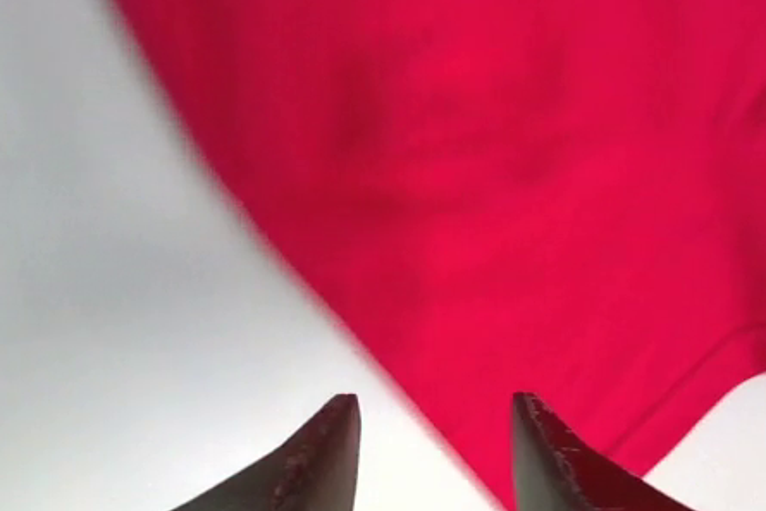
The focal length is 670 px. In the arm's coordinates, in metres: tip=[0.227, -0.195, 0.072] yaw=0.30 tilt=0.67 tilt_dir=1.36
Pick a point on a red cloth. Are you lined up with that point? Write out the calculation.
Red cloth: pixel (546, 143)
Where the gripper would land if lowered vertically: (356, 325)
Error right in the picture: about 0.060 m
Error up in the picture: about 0.053 m
Picture right, in the arm's axes = (cos(yaw), sin(yaw)) = (cos(0.30), sin(0.30)) = (0.955, 0.296)
Picture up, in the arm's axes = (-sin(yaw), cos(yaw)) = (-0.296, 0.955)
Move = error right * picture right + error up * picture up = 0.060 * (0.955, 0.296) + 0.053 * (-0.296, 0.955) = (0.042, 0.068) m
New position = tip + move = (0.227, -0.195) + (0.042, 0.068) = (0.269, -0.127) m
Length of the move = sqrt(0.042^2 + 0.068^2) = 0.080 m
Lined up (within 0.02 m)? 0.080 >= 0.02, so no
